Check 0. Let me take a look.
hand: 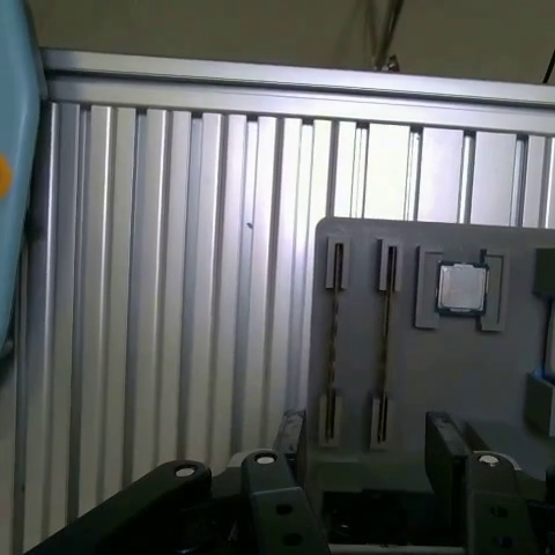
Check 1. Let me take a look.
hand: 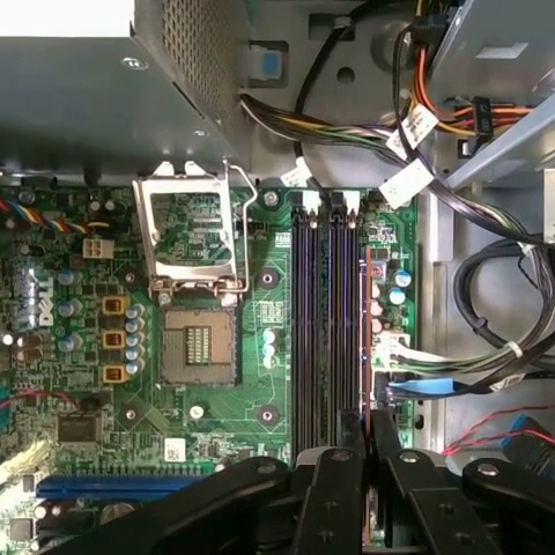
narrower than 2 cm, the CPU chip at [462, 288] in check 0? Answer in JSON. {"result": false}
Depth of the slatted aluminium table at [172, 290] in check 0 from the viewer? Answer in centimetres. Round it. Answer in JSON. {"result_cm": 33}
